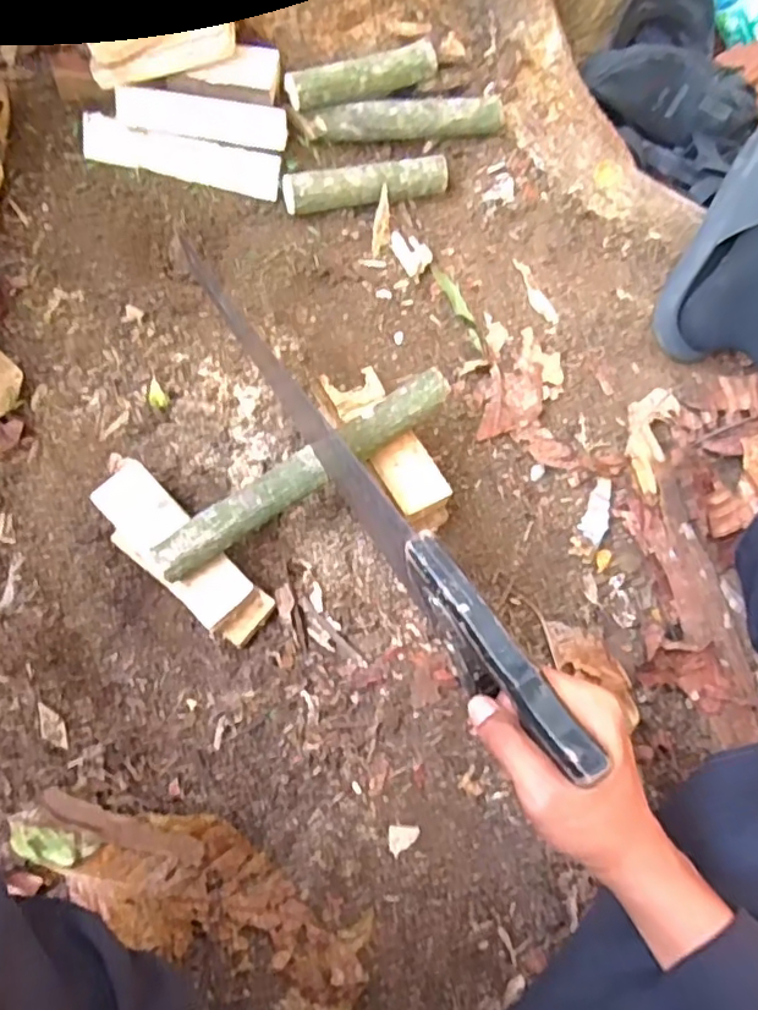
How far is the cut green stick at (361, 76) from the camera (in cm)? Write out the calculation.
Edges: (287, 97), (437, 60)
True size ~ 15.5 cm
Size in the image = sqrt((437 - 287)**2 + (97 - 60)**2) = 154 px
Focal length ~ 690 px
Distance = focal length * true size / size in the image = 690 * 15.5 / 154 = 69.4 cm
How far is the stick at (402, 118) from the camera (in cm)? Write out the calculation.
Edges: (302, 124), (504, 114)
True size ~ 21.2 cm
Size in the image = sqrt((504 - 302)**2 + (124 - 114)**2) = 202 px
Distance = focal length * true size / size in the image = 690 * 21.2 / 202 = 72.4 cm
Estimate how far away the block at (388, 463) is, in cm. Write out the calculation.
Edges: (324, 374), (428, 531)
True size ~ 17.4 cm
Size in the image = sqrt((428 - 324)**2 + (531 - 374)**2) = 188 px
Distance = focal length * true size / size in the image = 690 * 17.4 / 188 = 63.9 cm
